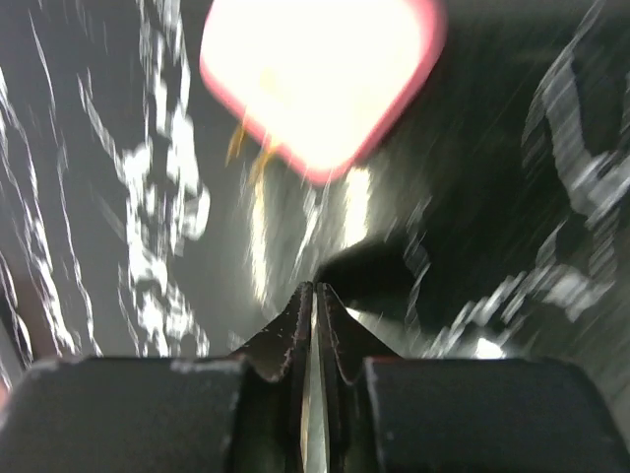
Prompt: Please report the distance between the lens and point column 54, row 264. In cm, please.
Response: 23.8 cm

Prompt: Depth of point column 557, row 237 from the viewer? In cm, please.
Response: 10.9 cm

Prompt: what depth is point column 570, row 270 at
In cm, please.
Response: 11.0 cm

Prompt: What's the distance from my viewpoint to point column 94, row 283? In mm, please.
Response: 224 mm

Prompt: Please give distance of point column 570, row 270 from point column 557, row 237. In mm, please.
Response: 10 mm

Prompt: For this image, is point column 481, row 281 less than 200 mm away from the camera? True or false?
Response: true

